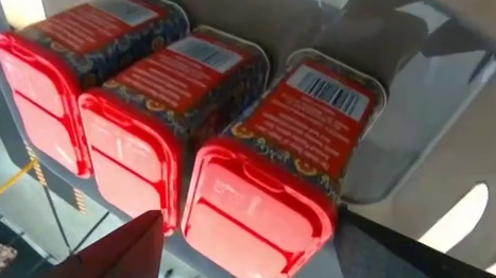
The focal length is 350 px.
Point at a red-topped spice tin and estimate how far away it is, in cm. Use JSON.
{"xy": [173, 99], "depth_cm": 13.1}
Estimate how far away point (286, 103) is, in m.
0.13
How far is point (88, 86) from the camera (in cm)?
14.1
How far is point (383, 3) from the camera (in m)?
0.13
